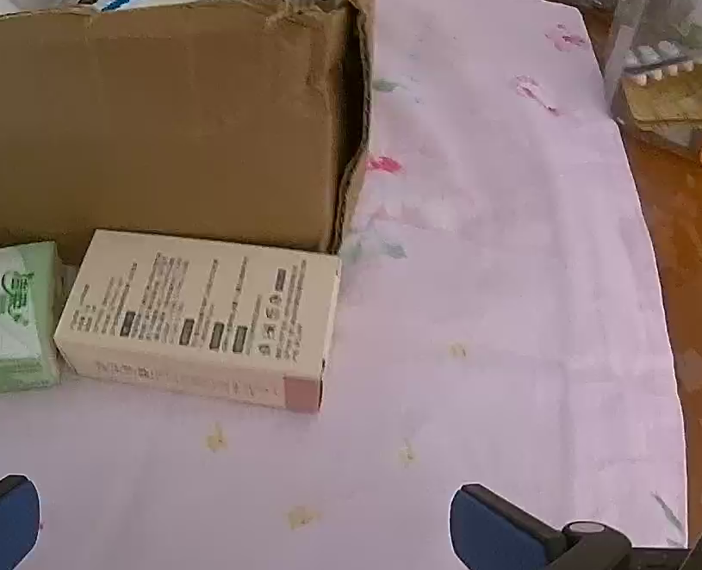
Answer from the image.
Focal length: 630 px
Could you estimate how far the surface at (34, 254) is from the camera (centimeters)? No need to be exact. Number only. 19
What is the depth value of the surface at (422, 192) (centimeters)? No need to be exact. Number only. 24
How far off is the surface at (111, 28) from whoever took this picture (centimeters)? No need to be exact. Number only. 13
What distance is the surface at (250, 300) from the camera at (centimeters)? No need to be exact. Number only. 18
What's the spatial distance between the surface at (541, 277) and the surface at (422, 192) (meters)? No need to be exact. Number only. 0.06
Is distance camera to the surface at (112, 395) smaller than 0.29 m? Yes.
